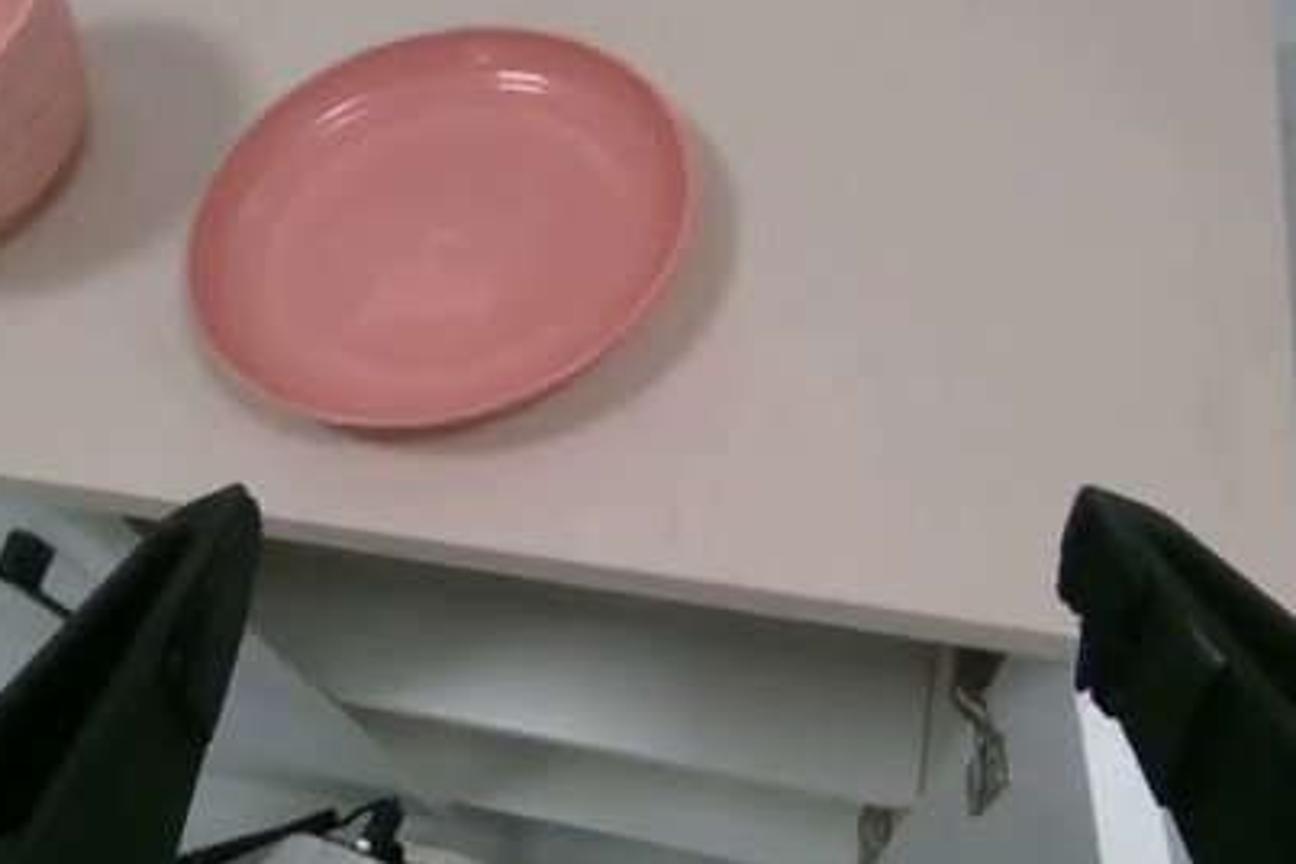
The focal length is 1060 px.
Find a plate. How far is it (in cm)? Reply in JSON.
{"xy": [443, 224], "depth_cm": 36.2}
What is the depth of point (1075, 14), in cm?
36.1
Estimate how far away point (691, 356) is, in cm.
32.3
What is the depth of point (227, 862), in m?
0.874
